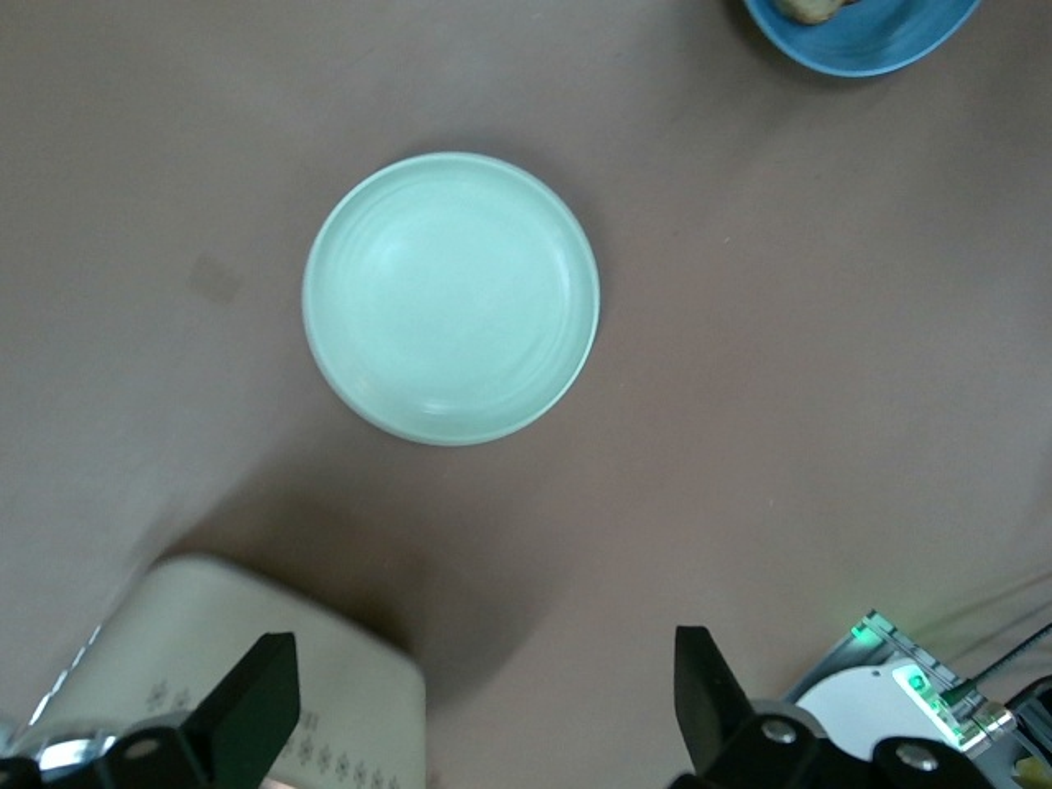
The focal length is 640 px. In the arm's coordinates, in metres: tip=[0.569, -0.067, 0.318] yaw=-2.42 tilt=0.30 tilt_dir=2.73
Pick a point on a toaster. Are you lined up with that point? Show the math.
Toaster: at (339, 676)
Where the gripper would land: (457, 335)
Gap right in the image ≈ -0.102 m
Gap up in the image ≈ -0.229 m
Image right, in the arm's axes = (cos(yaw), sin(yaw)) = (cos(-2.42), sin(-2.42)) = (-0.751, -0.661)
Image up, in the arm's axes = (-sin(yaw), cos(yaw)) = (0.661, -0.751)
Move = gap right × image right + gap up × image up = -0.102 × (-0.751, -0.661) + (-0.229) × (0.661, -0.751) = (-0.075, 0.239) m
Target = tip + move = (0.569, -0.067) + (-0.075, 0.239) = (0.494, 0.172) m
Distance to move = √((-0.075)² + 0.239²) = 0.250 m
Lined up (within 0.02 m)? 0.250 ≥ 0.02, so no
